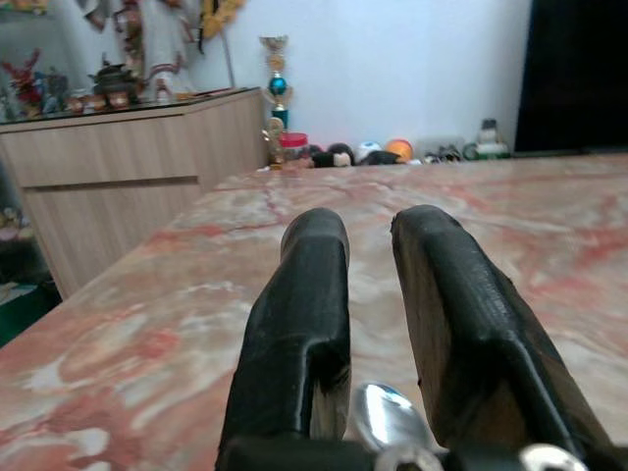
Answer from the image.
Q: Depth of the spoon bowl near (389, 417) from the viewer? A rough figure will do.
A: roughly 24 cm
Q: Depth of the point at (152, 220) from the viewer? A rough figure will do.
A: roughly 105 cm
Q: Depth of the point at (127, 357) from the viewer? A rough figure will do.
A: roughly 35 cm
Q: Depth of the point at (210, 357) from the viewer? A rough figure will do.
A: roughly 34 cm
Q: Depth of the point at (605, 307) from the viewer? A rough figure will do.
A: roughly 36 cm
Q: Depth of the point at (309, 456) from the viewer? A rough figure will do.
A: roughly 5 cm
